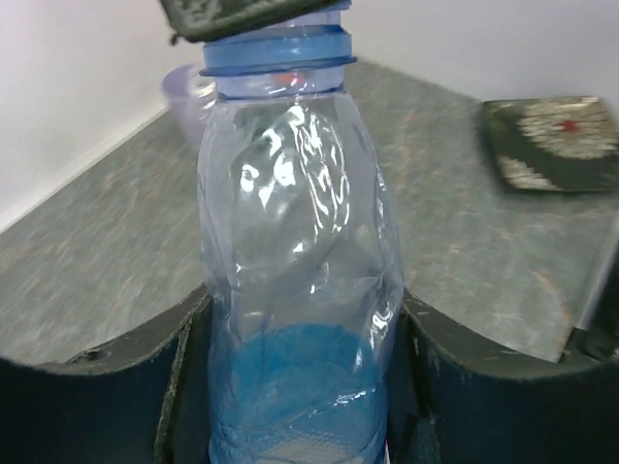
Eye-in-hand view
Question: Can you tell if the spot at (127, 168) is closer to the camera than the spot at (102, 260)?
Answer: no

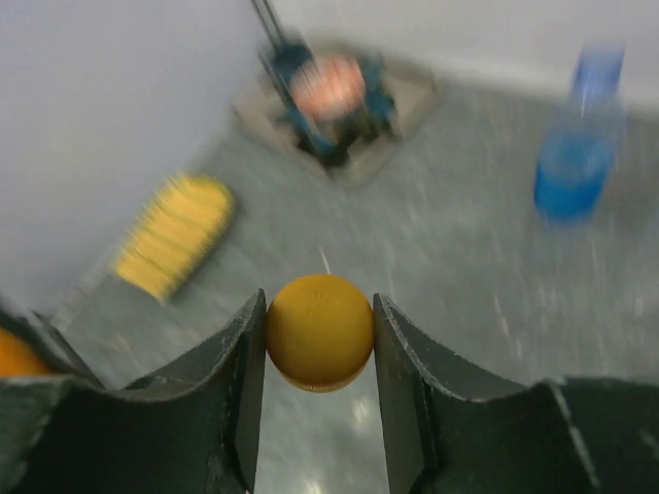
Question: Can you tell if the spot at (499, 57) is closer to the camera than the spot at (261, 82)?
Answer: yes

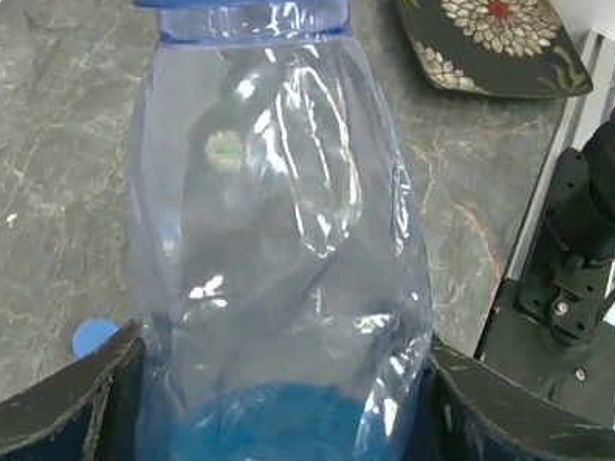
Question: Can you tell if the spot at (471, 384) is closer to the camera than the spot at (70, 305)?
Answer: yes

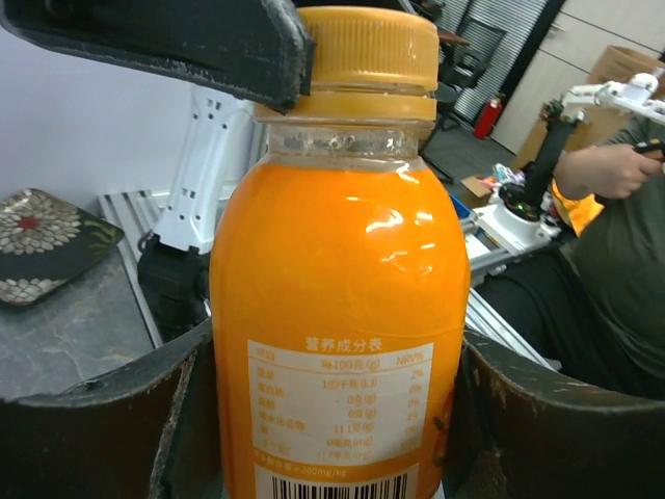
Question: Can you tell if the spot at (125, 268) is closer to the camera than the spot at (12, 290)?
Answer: no

